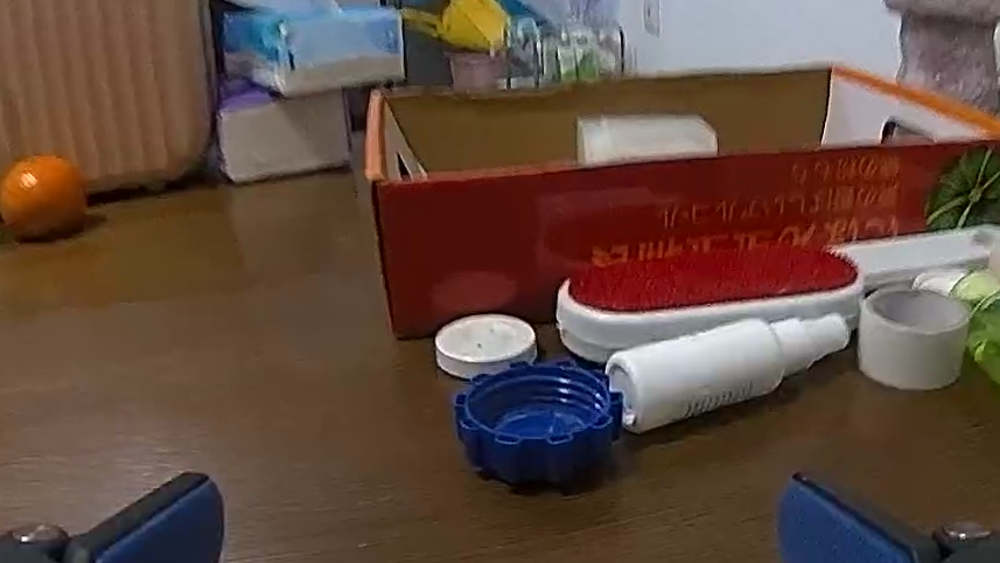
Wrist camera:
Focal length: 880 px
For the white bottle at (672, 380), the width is 27 mm.
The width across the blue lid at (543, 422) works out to 51 mm.
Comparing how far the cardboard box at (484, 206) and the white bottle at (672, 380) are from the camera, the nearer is the white bottle.
